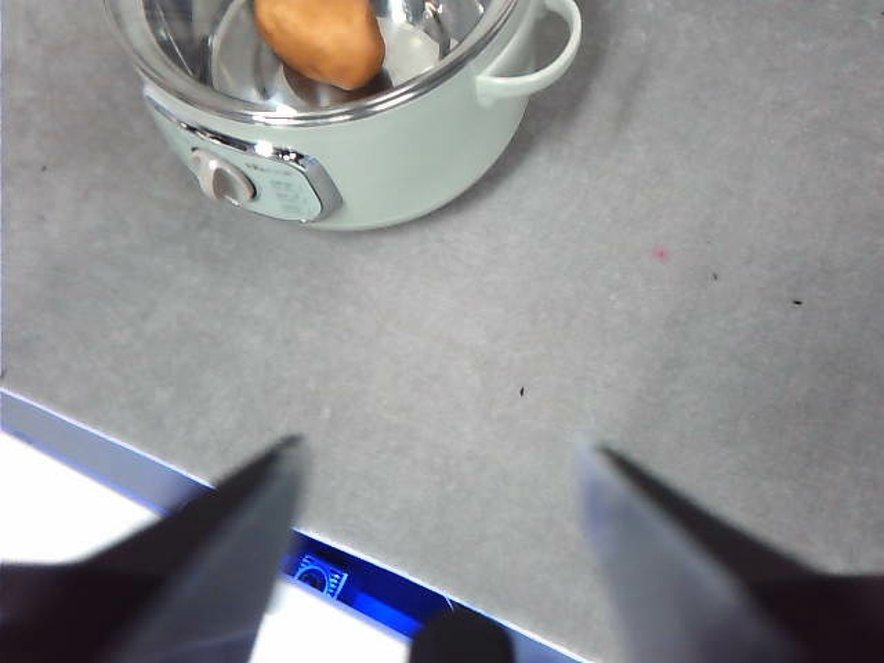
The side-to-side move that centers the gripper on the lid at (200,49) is 0.164 m left.
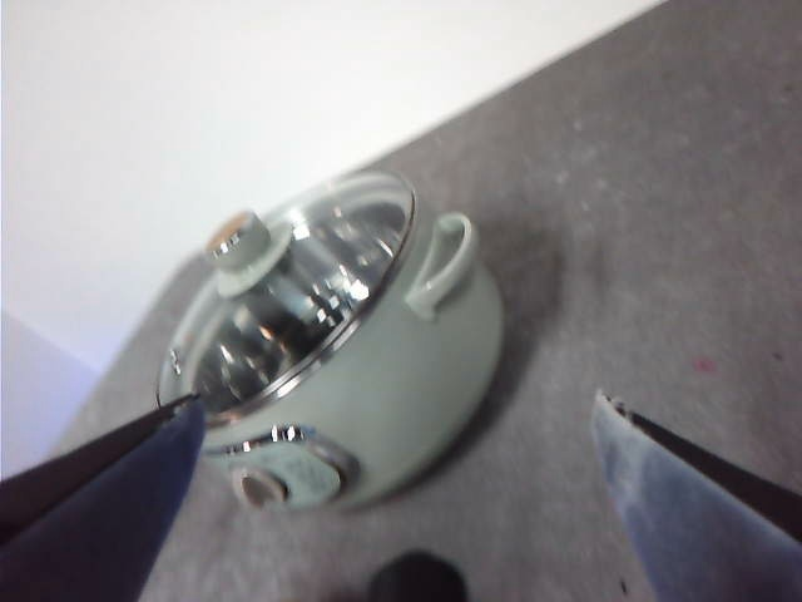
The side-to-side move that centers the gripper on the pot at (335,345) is 0.042 m left.
